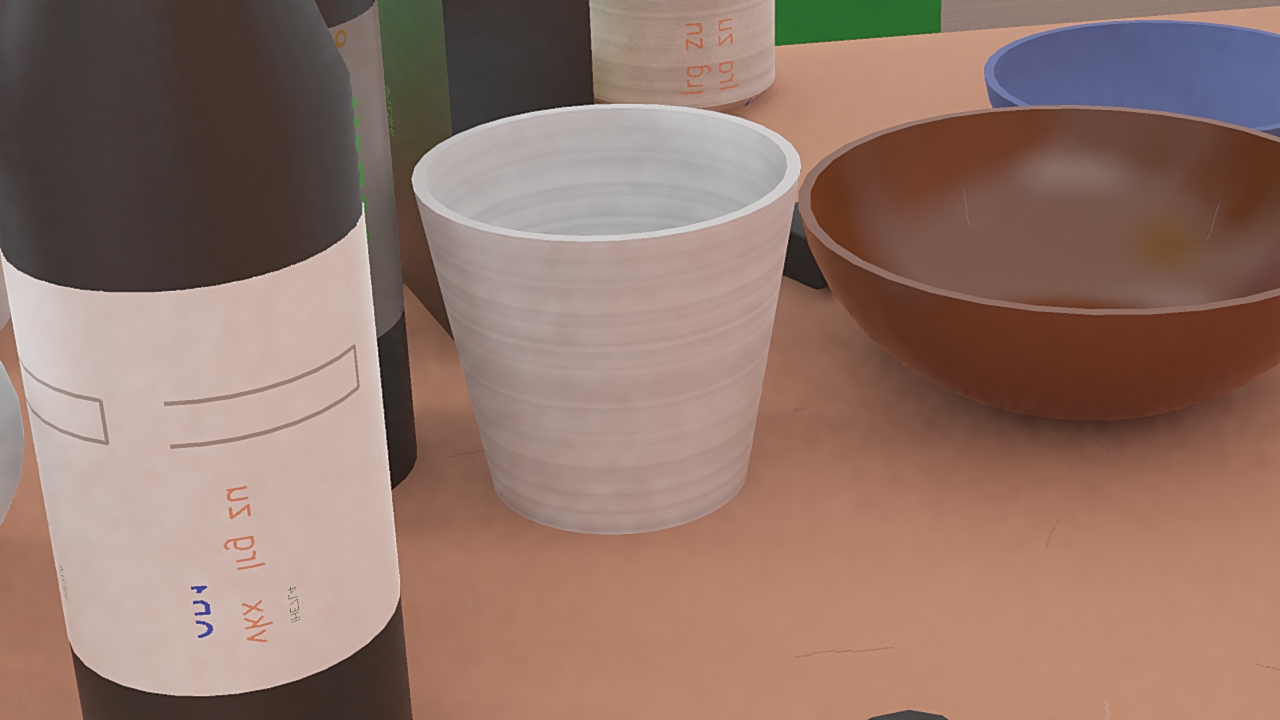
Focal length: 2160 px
how far past the cup at (612, 324) is the bowl at (1059, 245), depth-wise
I need it in inches. Just the number. Answer: 5.6
The spot at (336, 710) or the spot at (1240, 383), farther from camera? Answer: spot at (1240, 383)
distance from the bowl at (1059, 245) to the cup at (612, 324) in inches? Just the number. Answer: 7.4
Depth to the spot at (1025, 631), please. I need it in inches. Just the number. Answer: 17.7
What's the distance from my viewpoint to the spot at (214, 511) in inches? Just the number. Answer: 13.9
the spot at (767, 381) further than 28 in from cam Answer: no
Estimate the distance between the camera and the spot at (748, 189). I need it in inches. Just the number. Answer: 20.1
